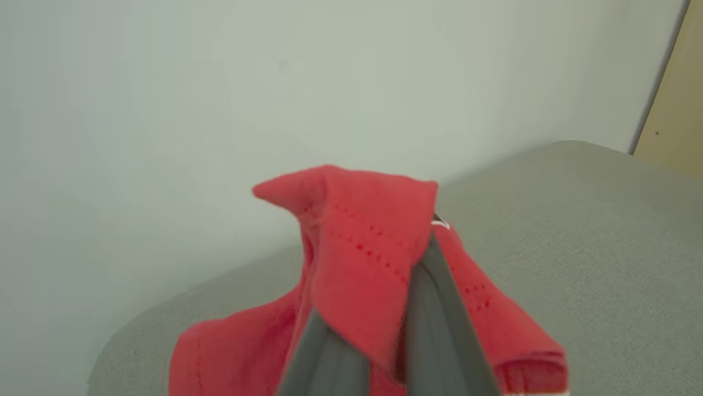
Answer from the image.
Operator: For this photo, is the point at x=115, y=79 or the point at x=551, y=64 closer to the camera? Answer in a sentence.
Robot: From the camera's viewpoint, the closer of the point at x=115, y=79 and the point at x=551, y=64 is the point at x=115, y=79.
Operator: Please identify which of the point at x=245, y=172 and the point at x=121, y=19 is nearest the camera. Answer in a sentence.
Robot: Of the point at x=245, y=172 and the point at x=121, y=19, the shallower in depth is the point at x=121, y=19.
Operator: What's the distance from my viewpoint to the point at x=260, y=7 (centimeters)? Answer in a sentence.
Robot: By my estimate, the point at x=260, y=7 is 40.4 cm from the camera.
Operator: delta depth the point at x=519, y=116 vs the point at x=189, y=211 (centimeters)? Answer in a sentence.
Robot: Along the optical axis, the point at x=519, y=116 is offset behind the point at x=189, y=211 by 23.3 cm.
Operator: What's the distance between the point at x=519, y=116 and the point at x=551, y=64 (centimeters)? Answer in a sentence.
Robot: The estimated distance from the point at x=551, y=64 to the point at x=519, y=116 is 11.9 cm.
